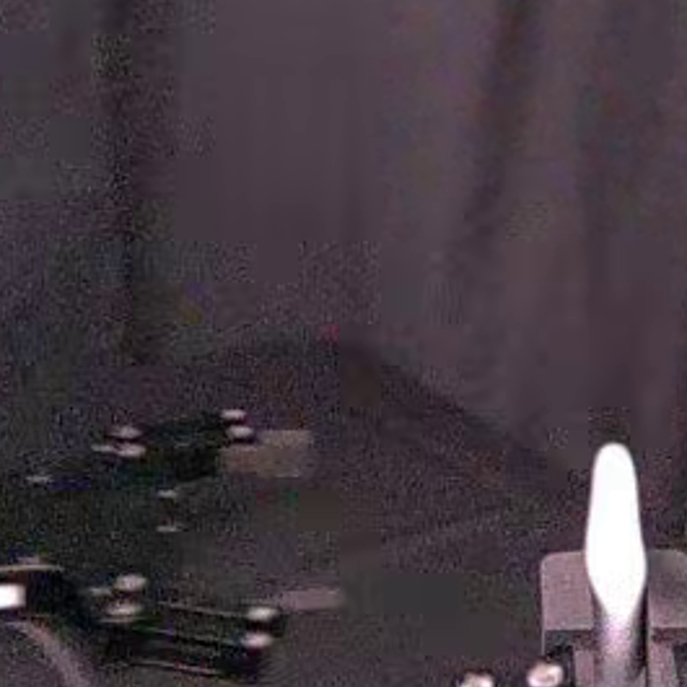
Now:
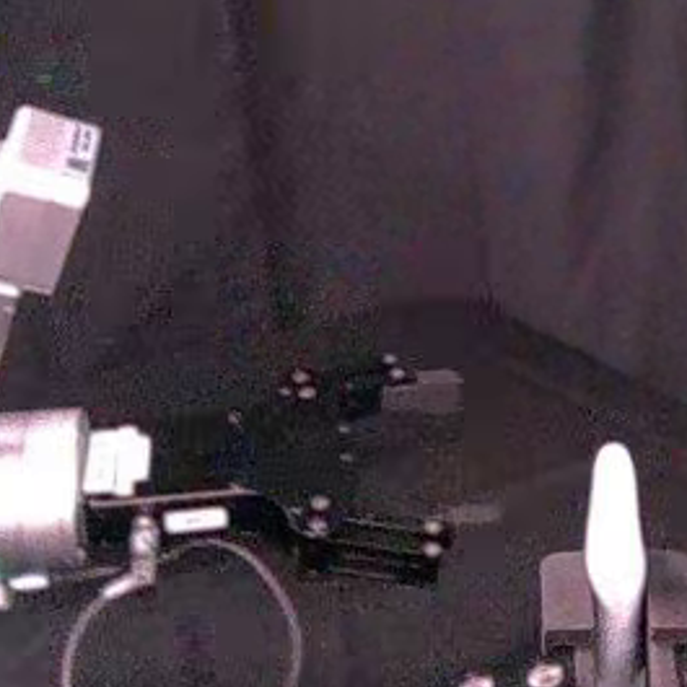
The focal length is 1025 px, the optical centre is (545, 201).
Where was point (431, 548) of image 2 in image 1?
[258, 638]
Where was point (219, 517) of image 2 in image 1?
[8, 595]
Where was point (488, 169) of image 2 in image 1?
[373, 207]
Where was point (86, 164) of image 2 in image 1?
out of view
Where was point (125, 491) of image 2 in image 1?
out of view
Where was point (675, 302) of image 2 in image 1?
[560, 356]
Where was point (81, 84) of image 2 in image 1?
out of view
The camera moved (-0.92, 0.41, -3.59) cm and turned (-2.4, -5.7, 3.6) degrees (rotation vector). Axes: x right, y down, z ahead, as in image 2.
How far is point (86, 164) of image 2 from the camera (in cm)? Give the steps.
Match in image 1: out of view, so can't triangulate
Depth ≈ 30.7 cm
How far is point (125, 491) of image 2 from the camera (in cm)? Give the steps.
Match in image 1: out of view, so can't triangulate
Depth ≈ 37.3 cm
